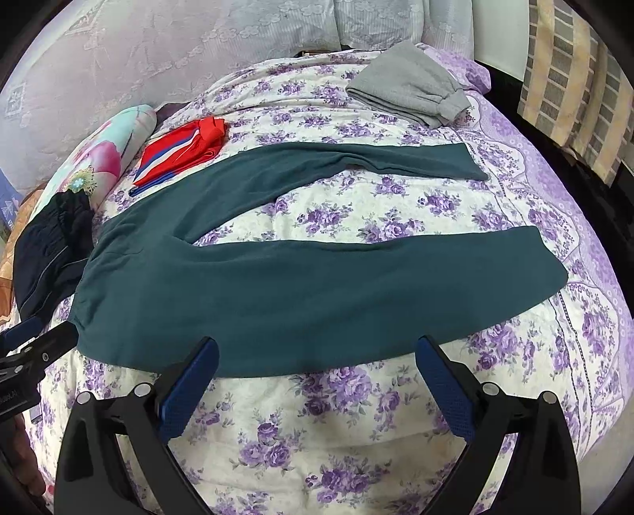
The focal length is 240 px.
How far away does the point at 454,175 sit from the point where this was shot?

32.3cm, roughly.

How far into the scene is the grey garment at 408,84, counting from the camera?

Approximately 40.0cm.

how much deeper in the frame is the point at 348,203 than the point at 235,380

Something like 11.0cm.

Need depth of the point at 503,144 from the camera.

Estimated at 37.6cm.

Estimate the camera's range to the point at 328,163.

Depth: 33.6cm.

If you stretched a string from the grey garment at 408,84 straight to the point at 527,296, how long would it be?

It's about 48.1cm.

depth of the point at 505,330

It's about 19.1cm away.

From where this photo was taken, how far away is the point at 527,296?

About 20.4cm.

